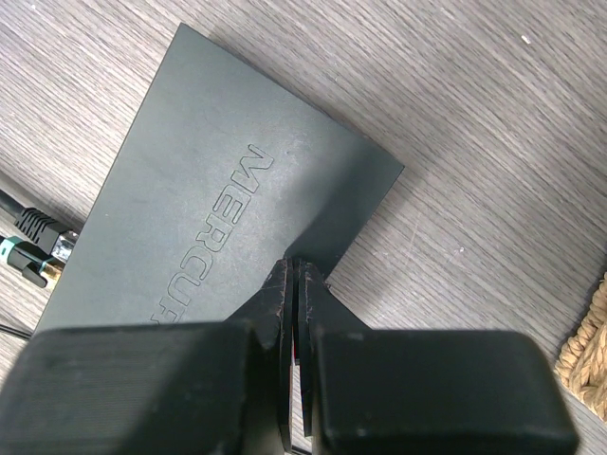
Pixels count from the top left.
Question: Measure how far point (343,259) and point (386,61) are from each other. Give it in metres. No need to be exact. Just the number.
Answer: 0.09

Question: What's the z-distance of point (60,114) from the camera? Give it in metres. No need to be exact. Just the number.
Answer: 0.17

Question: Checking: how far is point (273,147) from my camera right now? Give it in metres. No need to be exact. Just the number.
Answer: 0.14

